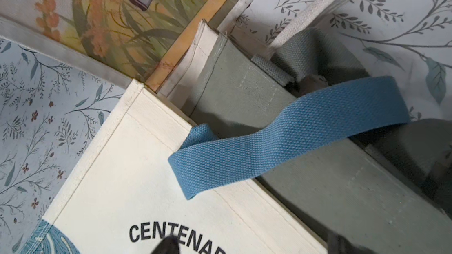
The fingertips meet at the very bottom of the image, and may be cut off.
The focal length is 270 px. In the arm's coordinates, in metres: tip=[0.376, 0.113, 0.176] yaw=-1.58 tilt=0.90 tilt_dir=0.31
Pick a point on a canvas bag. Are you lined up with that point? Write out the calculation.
Canvas bag: pixel (129, 184)
Where the gripper would land, going straight down: (315, 231)
Offset right in the picture ≈ -0.164 m
Offset up in the picture ≈ 0.031 m
Picture right, in the arm's axes = (cos(yaw), sin(yaw)) = (cos(-1.58), sin(-1.58)) = (-0.009, -1.000)
Picture up, in the arm's axes = (-sin(yaw), cos(yaw)) = (1.000, -0.009)
Move = offset right × picture right + offset up × picture up = -0.164 × (-0.009, -1.000) + 0.031 × (1.000, -0.009) = (0.032, 0.164) m
Goal = tip + move = (0.376, 0.113) + (0.032, 0.164) = (0.408, 0.277) m
Length of the move = √(0.032² + 0.164²) = 0.167 m
Lined up (within 0.02 m)? 0.167 ≥ 0.02, so no
